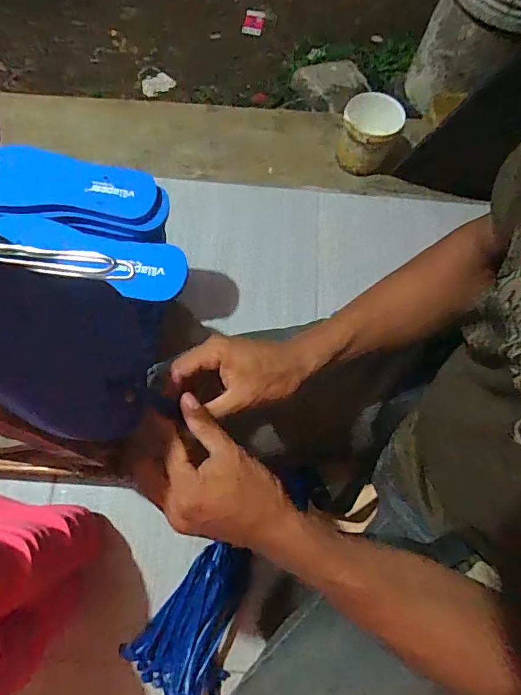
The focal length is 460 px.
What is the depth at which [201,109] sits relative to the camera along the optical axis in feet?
3.429

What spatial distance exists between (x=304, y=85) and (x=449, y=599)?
134.2 cm

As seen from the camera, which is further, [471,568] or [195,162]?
[195,162]

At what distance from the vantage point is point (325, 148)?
1067mm

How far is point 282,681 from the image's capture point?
361mm

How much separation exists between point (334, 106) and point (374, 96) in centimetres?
35.8

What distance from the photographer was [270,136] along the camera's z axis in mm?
1060

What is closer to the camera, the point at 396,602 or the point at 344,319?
the point at 396,602

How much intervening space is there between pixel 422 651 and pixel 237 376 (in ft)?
0.716

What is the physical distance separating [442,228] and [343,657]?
0.719m

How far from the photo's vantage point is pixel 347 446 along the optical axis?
506mm

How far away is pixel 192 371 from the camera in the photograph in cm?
33.9

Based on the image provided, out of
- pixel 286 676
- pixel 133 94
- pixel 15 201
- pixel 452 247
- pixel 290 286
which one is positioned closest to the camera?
pixel 286 676

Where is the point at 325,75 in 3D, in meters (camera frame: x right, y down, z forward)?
(0.180, -0.775, 1.303)

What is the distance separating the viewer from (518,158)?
1.195ft

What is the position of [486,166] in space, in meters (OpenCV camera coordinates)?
(0.390, -0.316, 0.819)

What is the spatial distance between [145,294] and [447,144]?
58.0 centimetres

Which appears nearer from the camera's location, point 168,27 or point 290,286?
point 290,286

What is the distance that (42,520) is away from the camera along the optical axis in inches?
20.67

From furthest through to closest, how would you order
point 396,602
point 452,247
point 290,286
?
point 290,286
point 452,247
point 396,602

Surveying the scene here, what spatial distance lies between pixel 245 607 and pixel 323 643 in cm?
29.6

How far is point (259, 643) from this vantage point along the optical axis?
656mm

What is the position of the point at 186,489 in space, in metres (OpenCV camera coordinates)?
(-0.049, 0.090, 0.293)
